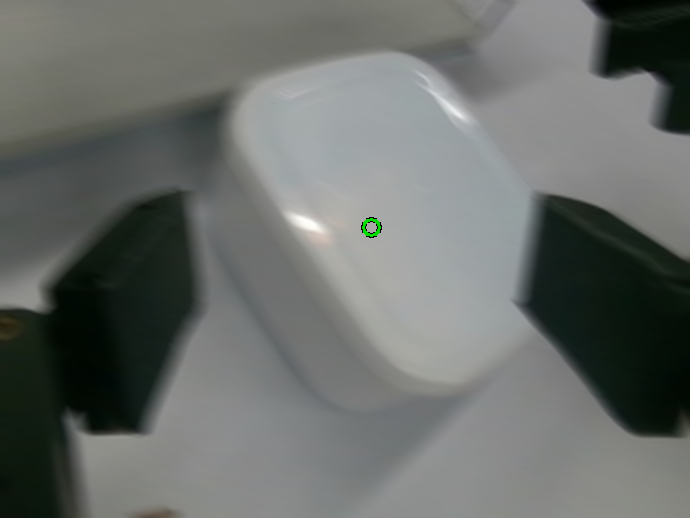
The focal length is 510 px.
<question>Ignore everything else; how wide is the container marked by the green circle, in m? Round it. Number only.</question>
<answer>0.12</answer>
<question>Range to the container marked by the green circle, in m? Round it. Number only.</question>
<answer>0.17</answer>
